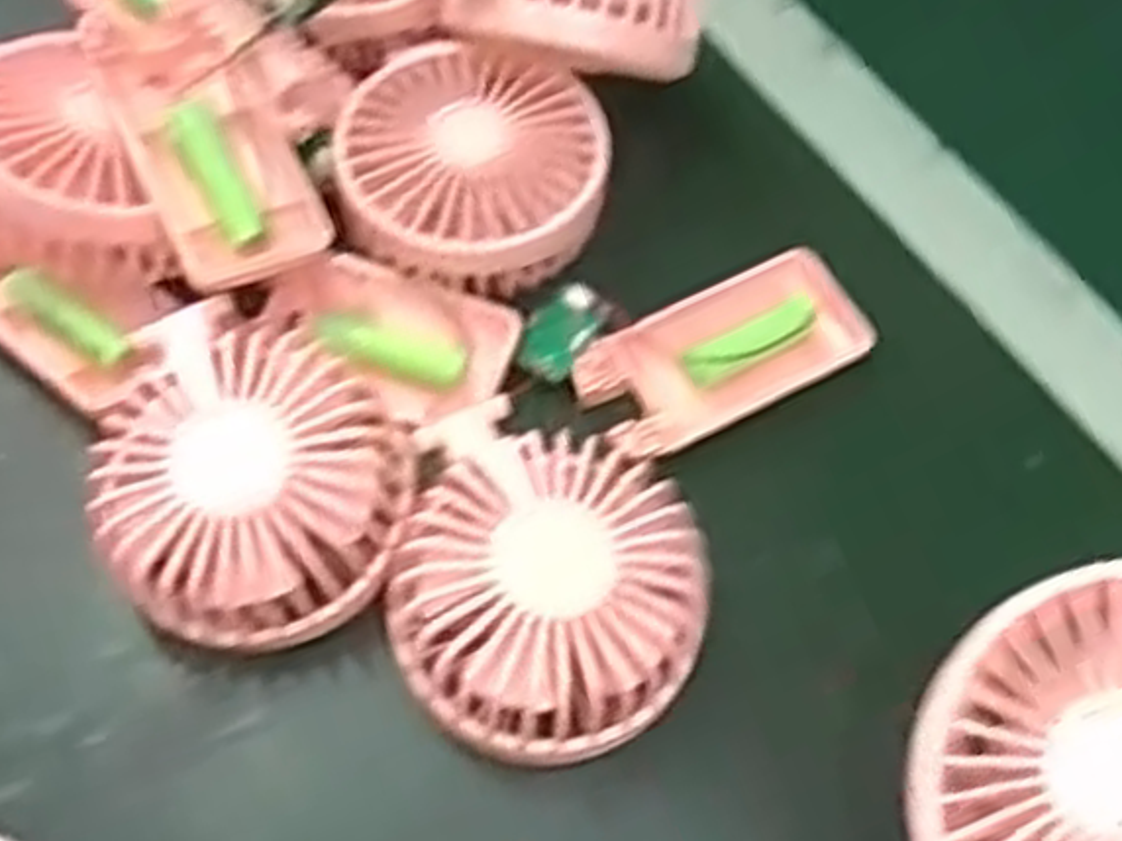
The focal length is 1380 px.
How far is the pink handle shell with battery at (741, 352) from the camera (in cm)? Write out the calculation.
Edges: (582, 405), (836, 278)
Physical size ≈ 9.4 cm
Size in pixels = √((836 − 582)² + (405 − 278)²) = 284 px
Distance = focal length × physical size / size in pixels = 1380 × 9.4 / 284 = 45.7 cm
